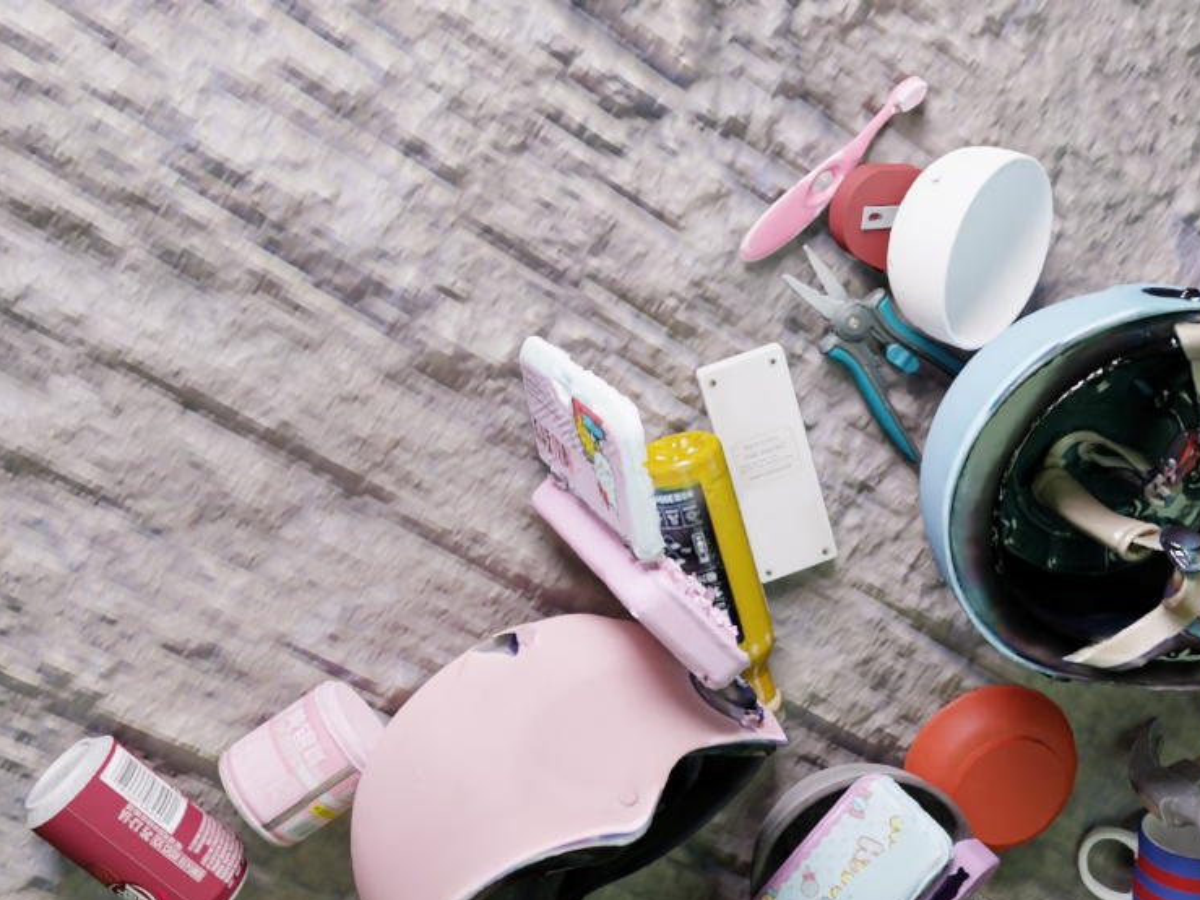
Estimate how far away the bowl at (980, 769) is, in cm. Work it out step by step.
Edge pixels: (942, 706), (1056, 818)
Actual span ≈ 10.4 cm
Span in pixels = √((1056 - 942)² + (818 - 706)²) = 160 px
Focal length ≈ 1490 px
Distance = focal length · actual span / span in pixels = 1490 · 10.4 / 160 = 96.8 cm
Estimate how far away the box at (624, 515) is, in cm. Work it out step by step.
Edge pixels: (542, 340), (699, 681)
Actual span ≈ 18.9 cm
Span in pixels = √((699 - 542)² + (681 - 340)²) = 375 px
Distance = focal length · actual span / span in pixels = 1490 · 18.9 / 375 = 75.1 cm
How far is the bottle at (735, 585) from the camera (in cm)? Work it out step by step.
Edge pixels: (693, 430), (774, 711)
Actual span ≈ 16.9 cm
Span in pixels = √((774 - 693)² + (711 - 430)²) = 292 px
Distance = focal length · actual span / span in pixels = 1490 · 16.9 / 292 = 86.2 cm
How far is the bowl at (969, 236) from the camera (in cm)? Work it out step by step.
Edge pixels: (973, 145), (972, 351)
Actual span ≈ 11.1 cm
Span in pixels = √((973 - 972)² + (351 - 145)²) = 206 px
Distance = focal length · actual span / span in pixels = 1490 · 11.1 / 206 = 80.3 cm
